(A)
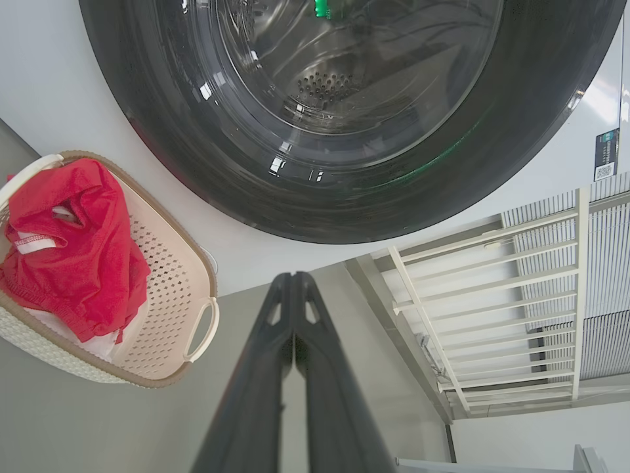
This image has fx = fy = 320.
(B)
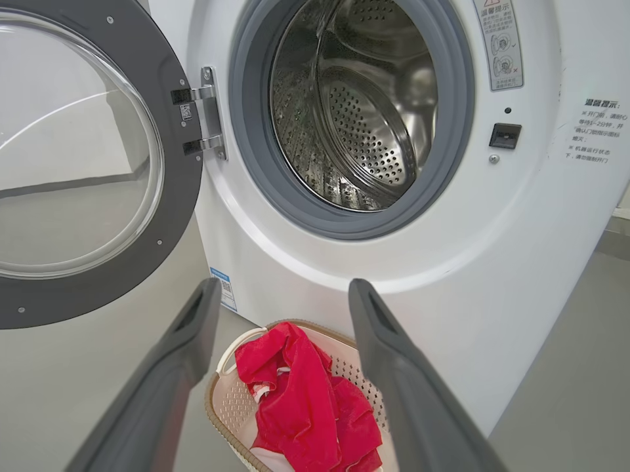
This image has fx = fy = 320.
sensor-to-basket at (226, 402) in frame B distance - 45.3 cm
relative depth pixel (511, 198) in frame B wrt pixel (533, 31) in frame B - 6.5 cm
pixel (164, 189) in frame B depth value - 44.6 cm
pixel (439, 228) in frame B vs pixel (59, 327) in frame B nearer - pixel (439, 228) in frame B
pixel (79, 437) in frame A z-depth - 40.1 cm
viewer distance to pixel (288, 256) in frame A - 49.6 cm
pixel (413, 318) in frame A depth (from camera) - 175.7 cm
